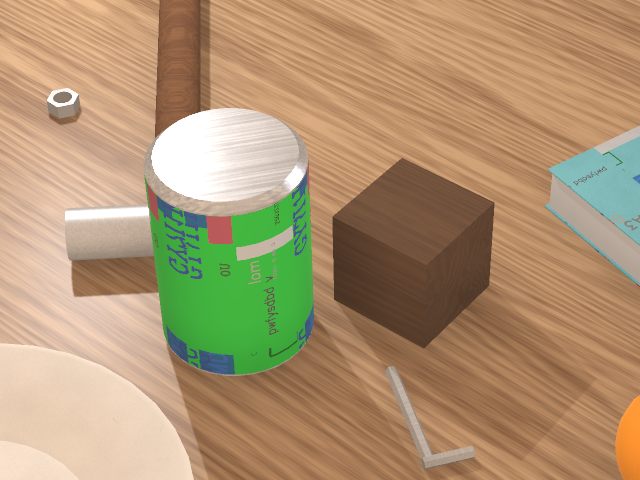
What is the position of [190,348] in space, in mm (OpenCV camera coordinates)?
(-61, 51, 770)

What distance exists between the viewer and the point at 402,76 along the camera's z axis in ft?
3.123

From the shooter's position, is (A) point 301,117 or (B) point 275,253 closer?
(B) point 275,253

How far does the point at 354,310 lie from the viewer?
80.9 cm

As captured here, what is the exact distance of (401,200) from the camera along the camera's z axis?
786 millimetres

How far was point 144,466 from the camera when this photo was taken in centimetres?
72.0

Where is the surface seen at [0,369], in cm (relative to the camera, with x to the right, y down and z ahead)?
(-14.9, 6.0, 76.1)

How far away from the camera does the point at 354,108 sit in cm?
93.0

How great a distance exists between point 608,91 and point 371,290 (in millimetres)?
231

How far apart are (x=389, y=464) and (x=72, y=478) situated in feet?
0.467

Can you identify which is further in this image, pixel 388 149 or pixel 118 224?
pixel 388 149

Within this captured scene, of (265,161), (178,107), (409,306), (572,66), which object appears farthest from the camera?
(572,66)

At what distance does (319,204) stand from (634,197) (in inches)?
6.50

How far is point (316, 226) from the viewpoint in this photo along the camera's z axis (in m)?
0.857

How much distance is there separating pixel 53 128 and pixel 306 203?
0.789ft

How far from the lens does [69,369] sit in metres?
0.757

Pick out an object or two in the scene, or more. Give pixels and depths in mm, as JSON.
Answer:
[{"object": "nut", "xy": [63, 103], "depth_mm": 926}, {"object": "hex key", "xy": [418, 430], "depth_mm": 744}]

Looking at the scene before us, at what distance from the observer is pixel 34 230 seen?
0.859 meters
